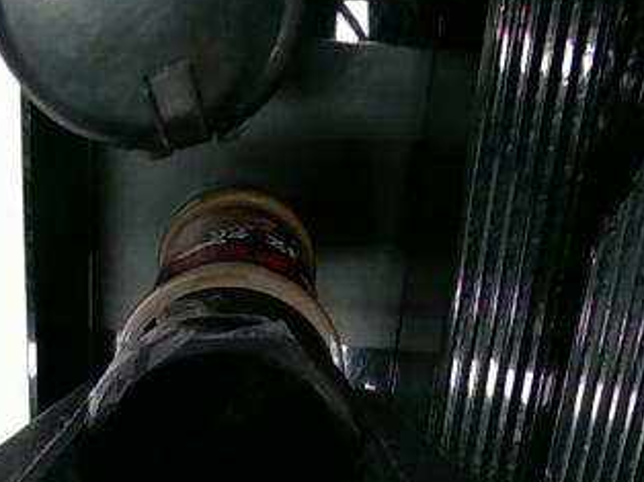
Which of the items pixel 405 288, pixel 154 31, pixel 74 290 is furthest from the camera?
pixel 405 288

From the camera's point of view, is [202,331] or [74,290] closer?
[202,331]

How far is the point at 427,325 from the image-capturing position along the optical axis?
21.3 cm

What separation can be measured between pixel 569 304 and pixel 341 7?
95mm

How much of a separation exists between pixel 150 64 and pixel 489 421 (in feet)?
0.51

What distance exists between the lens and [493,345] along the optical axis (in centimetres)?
21.5

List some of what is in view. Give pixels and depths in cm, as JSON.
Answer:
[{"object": "dark-filled bottle", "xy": [224, 474], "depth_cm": 11.1}]

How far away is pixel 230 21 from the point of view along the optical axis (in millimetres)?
97

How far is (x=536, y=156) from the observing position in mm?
203

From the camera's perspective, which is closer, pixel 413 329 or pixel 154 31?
pixel 154 31

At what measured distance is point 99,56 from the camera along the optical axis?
0.10 metres

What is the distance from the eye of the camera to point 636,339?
0.706 feet

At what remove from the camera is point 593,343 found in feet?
0.71

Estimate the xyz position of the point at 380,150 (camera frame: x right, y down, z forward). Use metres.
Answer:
(0.014, -0.022, 0.208)

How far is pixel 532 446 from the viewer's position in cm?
22.2

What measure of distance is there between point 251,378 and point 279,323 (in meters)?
0.01

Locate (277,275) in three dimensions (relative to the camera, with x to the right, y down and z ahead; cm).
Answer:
(-0.8, 0.6, 14.3)

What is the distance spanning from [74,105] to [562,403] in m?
0.17
